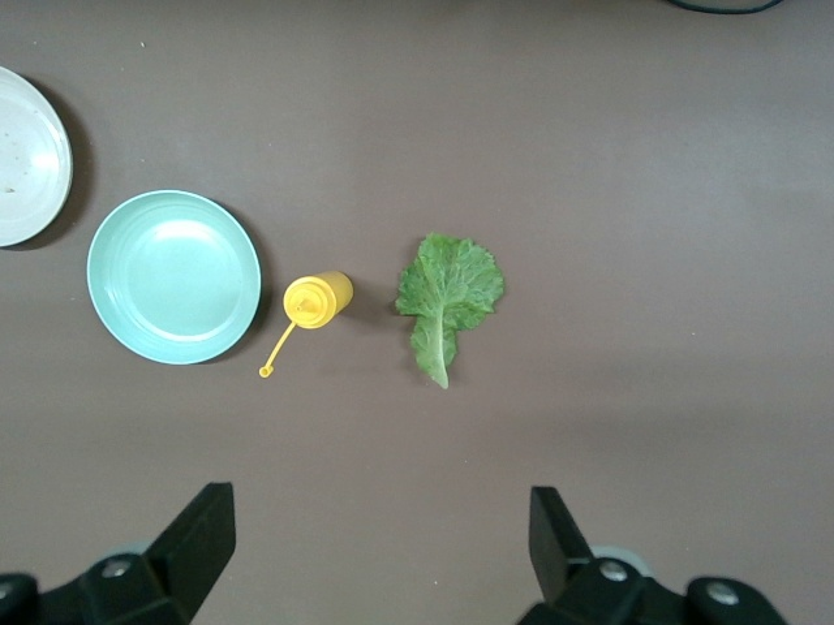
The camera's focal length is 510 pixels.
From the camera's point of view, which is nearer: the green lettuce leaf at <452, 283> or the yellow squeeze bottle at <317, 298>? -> The nearer one is the yellow squeeze bottle.
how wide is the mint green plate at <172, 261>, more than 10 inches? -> nope
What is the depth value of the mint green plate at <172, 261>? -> About 58.5 centimeters from the camera.
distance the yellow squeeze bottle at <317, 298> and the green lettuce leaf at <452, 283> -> Roughly 18.5 centimeters in a straight line.
